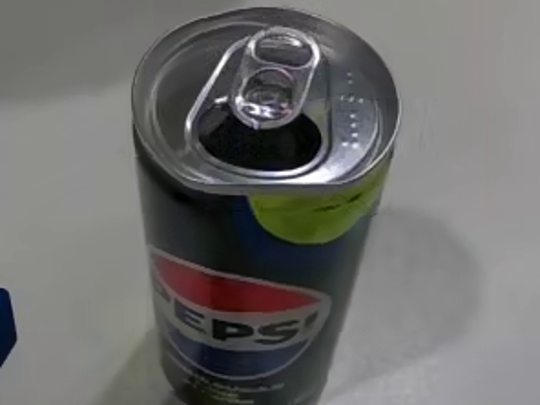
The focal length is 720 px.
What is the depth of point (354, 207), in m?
0.14
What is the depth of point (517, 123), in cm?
28.6
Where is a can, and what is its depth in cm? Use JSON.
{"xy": [259, 174], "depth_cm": 12.8}
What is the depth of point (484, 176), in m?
0.27
